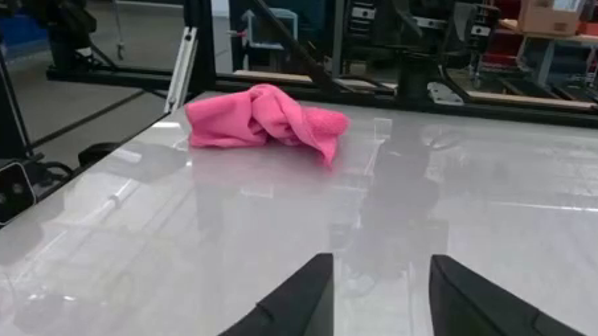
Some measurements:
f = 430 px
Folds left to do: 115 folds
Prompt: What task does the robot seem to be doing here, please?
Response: Possibly picking up or folding fabric.

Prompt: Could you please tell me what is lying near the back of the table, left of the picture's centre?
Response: It is a crumpled pink cloth.

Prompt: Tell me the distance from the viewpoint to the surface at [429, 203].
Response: 42.0 centimeters

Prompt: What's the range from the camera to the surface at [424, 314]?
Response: 28.4 centimeters

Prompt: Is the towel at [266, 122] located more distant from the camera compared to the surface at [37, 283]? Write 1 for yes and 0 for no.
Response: 1

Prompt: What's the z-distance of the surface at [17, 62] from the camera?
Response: 356.7 centimeters

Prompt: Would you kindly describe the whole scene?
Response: A glossy, light-coloured tabletop fills most of the view, with a bunched-up piece of pink fabric near its far edge. Two dark gripper fingers reach in from the bottom of the picture. Behind the table are black frames and equipment, with a cardboard box at the upper right.

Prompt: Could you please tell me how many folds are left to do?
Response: There are 115 folds left to do.

